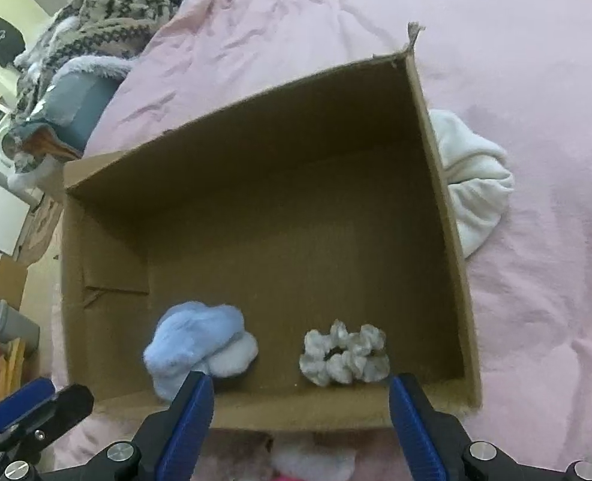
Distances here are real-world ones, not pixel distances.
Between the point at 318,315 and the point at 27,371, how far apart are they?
1.743 metres

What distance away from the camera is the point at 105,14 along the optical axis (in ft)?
2.209

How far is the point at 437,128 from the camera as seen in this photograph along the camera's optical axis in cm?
27.4

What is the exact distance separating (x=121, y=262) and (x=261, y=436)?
7.88 inches

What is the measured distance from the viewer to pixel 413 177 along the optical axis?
0.858 ft

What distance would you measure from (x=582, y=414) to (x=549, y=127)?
253 millimetres

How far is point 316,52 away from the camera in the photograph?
537 mm

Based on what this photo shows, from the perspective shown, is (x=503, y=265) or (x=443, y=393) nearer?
(x=443, y=393)

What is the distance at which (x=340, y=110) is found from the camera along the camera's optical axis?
221 mm

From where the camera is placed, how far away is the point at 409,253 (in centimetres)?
25.2

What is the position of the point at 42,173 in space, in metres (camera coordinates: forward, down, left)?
(0.772, -0.191, 0.641)

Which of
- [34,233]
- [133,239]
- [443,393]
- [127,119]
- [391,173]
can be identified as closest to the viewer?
[443,393]

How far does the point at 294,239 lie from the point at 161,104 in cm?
45.1

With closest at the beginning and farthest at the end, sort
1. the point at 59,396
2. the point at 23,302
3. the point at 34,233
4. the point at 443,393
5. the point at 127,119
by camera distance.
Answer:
the point at 59,396, the point at 443,393, the point at 127,119, the point at 23,302, the point at 34,233

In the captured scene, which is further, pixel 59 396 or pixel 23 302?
pixel 23 302

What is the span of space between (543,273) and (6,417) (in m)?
0.376

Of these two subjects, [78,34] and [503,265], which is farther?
[78,34]

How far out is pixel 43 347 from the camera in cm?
135.2

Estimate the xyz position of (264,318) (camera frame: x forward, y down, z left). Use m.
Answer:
(0.285, 0.061, 0.025)

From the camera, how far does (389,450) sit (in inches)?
7.92

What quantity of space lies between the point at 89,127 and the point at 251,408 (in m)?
0.581

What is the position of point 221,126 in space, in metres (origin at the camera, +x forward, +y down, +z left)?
(0.228, -0.074, 0.048)

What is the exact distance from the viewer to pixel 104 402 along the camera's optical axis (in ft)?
0.806
